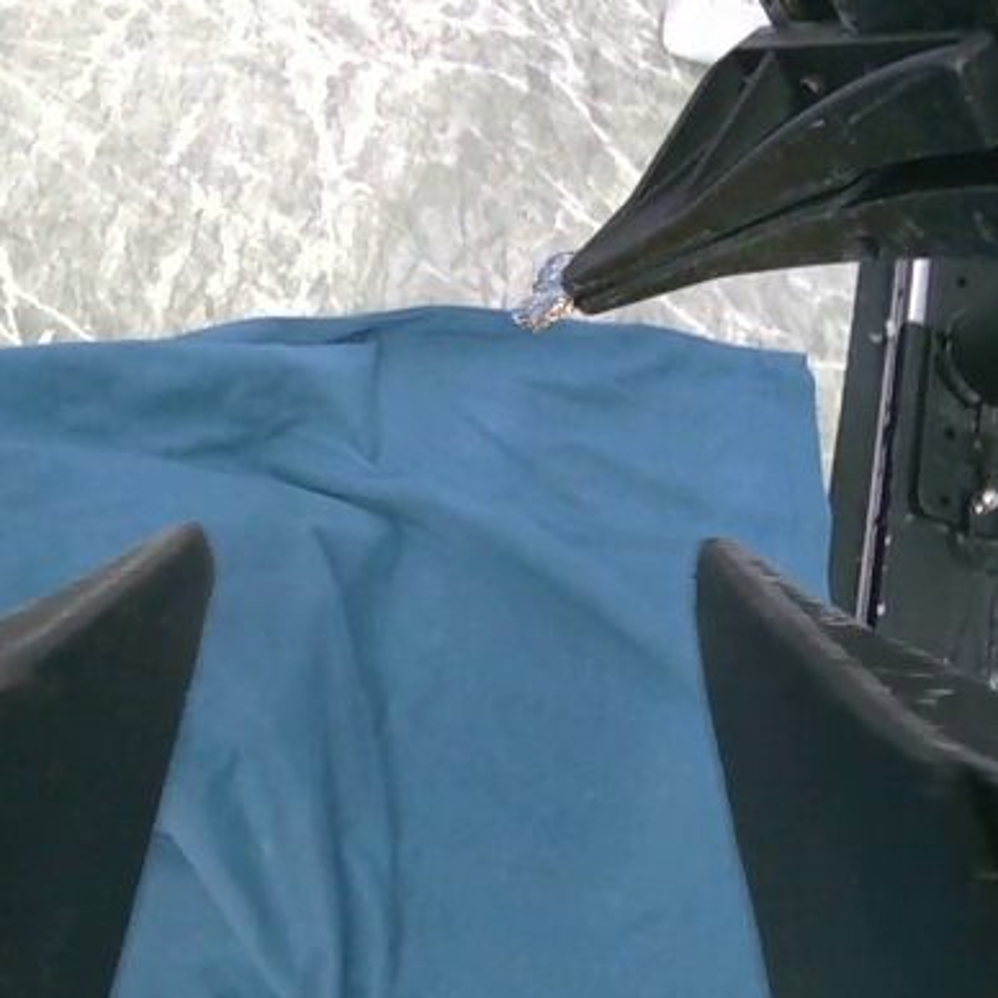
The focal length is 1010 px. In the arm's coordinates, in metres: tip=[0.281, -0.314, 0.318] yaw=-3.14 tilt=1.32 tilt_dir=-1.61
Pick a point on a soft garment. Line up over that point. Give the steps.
Soft garment: at (448, 824)
Where the gripper would land: (352, 765)
Error right in the picture ≈ 0.044 m
Error up in the picture ≈ -0.016 m
Picture right, in the arm's axes = (cos(yaw), sin(yaw)) = (cos(-3.14), sin(-3.14)) = (-1.000, -0.002)
Picture up, in the arm's axes = (-sin(yaw), cos(yaw)) = (0.002, -1.000)
Move = error right × picture right + error up × picture up = 0.044 × (-1.000, -0.002) + (-0.016) × (0.002, -1.000) = (-0.044, 0.016) m
Target = tip + move = (0.281, -0.314) + (-0.044, 0.016) = (0.237, -0.298) m
Distance to move = √((-0.044)² + 0.016²) = 0.047 m
Lined up already (within 0.02 m)? 0.047 ≥ 0.02, so no
